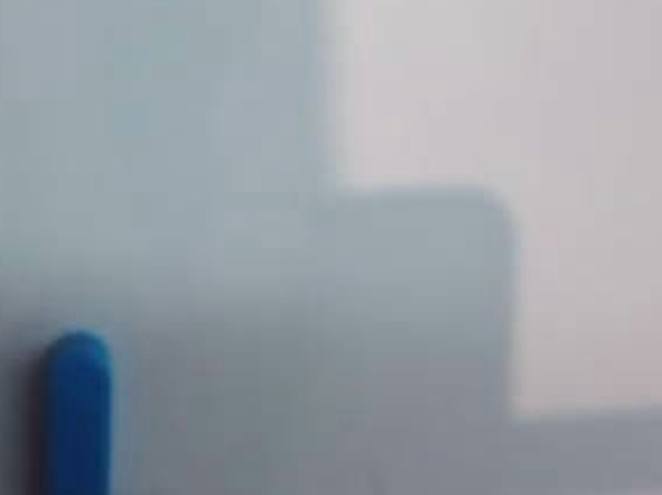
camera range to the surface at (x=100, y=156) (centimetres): 11.2
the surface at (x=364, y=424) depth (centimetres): 12.9
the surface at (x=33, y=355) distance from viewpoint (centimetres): 11.6
